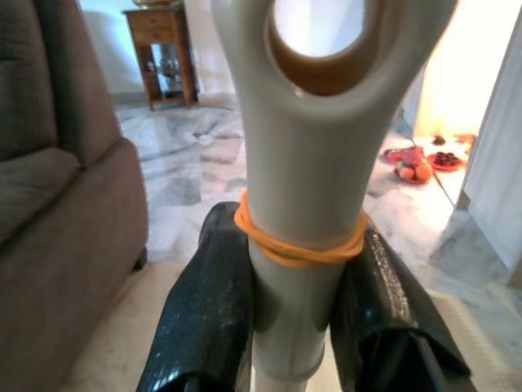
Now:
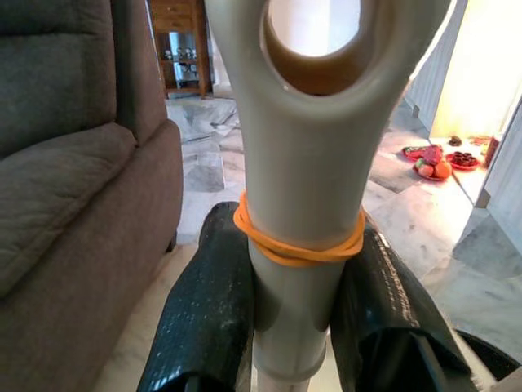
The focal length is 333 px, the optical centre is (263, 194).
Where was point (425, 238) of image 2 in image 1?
[402, 244]
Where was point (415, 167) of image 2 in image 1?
[396, 169]
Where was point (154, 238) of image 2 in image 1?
[109, 260]
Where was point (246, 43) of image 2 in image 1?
moved
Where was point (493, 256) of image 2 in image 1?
[471, 261]
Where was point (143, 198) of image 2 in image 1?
[90, 222]
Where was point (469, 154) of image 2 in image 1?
[451, 154]
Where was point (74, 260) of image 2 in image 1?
out of view
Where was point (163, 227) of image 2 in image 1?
[121, 248]
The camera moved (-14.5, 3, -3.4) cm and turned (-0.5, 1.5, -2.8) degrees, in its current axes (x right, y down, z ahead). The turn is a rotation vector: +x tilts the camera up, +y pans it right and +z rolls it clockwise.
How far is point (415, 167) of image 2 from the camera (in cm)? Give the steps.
Match in image 1: (396, 169)
Lens distortion: small
Corrected for the turn = (396, 169) rotated by (0.5, -1.5, 2.8) degrees = (387, 173)
Parallax in x = 387 - 415 = -28 px
Pixels from centre = 387 - 263 = 124 px
Depth = (focal length * move right - pixels from centre * move ahead) / parallax = (333 * (-14.5) - 124 * (-3.4)) / (-28) = (-4828.5 - (-421.6)) / (-28) = -4406.9 / (-28) = 157.4 cm
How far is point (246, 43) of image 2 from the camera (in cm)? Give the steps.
Match in image 1: it moved, so can't triangulate
Estimated depth: about 6.7 cm
